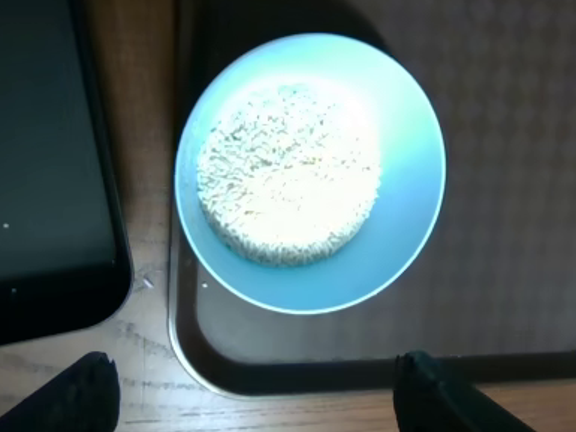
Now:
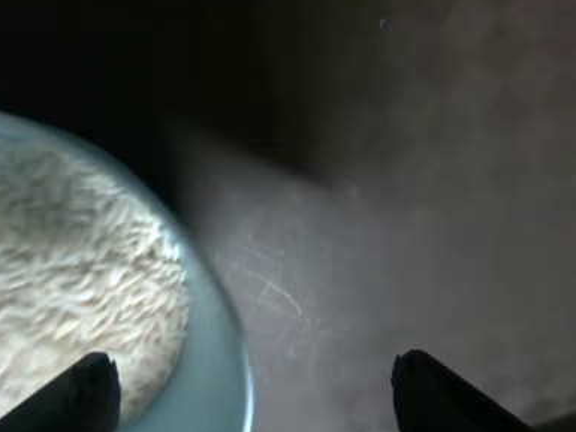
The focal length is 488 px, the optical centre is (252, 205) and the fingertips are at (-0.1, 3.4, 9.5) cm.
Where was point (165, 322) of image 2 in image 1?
[363, 204]
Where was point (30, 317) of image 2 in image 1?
[318, 173]
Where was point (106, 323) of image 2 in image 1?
[343, 193]
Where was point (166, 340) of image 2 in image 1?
[360, 214]
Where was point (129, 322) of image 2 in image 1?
[352, 196]
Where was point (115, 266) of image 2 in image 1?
[356, 166]
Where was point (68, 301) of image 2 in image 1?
[333, 173]
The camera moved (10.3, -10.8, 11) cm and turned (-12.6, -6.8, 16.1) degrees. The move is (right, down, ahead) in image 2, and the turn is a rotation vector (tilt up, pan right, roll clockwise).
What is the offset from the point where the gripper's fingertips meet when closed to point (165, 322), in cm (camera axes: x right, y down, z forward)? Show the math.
In image 1: (363, 204)
Lens distortion: small
Without the rotation = (363, 204) rotated by (12.6, 6.8, -16.1) degrees = (409, 52)
Shift in y = 52 - 322 = -270 px
Pixels from centre = 52 - 205 = -153 px
Depth = (focal length × move down - pixels from centre × move ahead) / shift = (488 × (-10.8) - (-153) × 11) / (-270) = (-5270.4 - (-1683)) / (-270) = -3587.4 / (-270) = 13.3 cm
Right of the camera = (x - centre x) × depth / focal length = (165 - 252) × 13.3 / 488 = -2.4 cm
Down from the camera = (y - centre y) × depth / focal length = (322 - 205) × 13.3 / 488 = 3.2 cm
From the fingertips = (right, down, depth) - fingertips = (-2.4, 3.2, 13.3) - (-0.1, 3.4, 9.5) = (-2.3, -0.2, 3.8) cm
Between the fingers? no
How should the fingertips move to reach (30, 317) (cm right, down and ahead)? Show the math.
In image 1: (318, 173)
Lens distortion: small
Without the rotation = (318, 173) rotated by (12.6, 6.8, -16.1) degrees = (354, 34)
Shift in x = 354 - 30 = 324 px
Pixels from centre = 354 - 252 = 102 px
Depth = (focal length × move right - pixels from centre × move ahead) / shift = (488 × 10.3 - 102 × 11) / 324 = (5026.4 - 1122) / 324 = 3904.4 / 324 = 12.1 cm
Right of the camera = (x - centre x) × depth / focal length = (30 - 252) × 12.1 / 488 = -5.5 cm
Down from the camera = (y - centre y) × depth / focal length = (317 - 205) × 12.1 / 488 = 2.8 cm
From the fingertips = (right, down, depth) - fingertips = (-5.5, 2.8, 12.1) - (-0.1, 3.4, 9.5) = (-5.4, -0.6, 2.6) cm
Between the fingers? no
